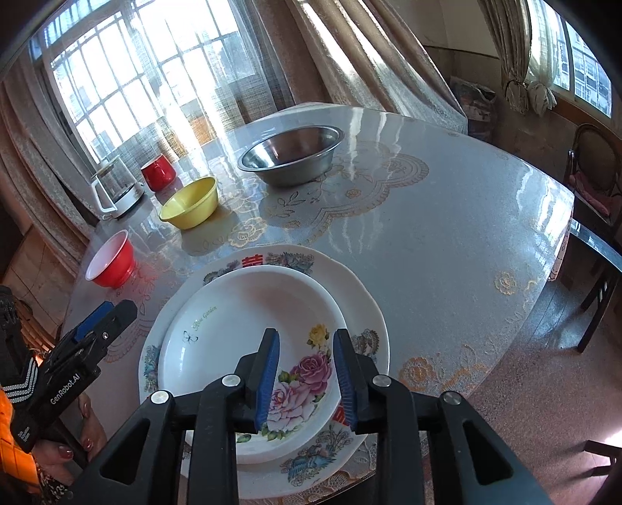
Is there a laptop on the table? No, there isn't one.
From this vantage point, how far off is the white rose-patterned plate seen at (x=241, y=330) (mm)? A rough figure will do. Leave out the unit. 193
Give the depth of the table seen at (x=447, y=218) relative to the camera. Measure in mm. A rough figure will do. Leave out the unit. 235
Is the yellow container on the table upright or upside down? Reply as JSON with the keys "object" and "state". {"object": "yellow container", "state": "upright"}
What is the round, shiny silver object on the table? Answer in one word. Bowl
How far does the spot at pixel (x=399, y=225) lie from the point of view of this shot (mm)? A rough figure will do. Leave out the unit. 247
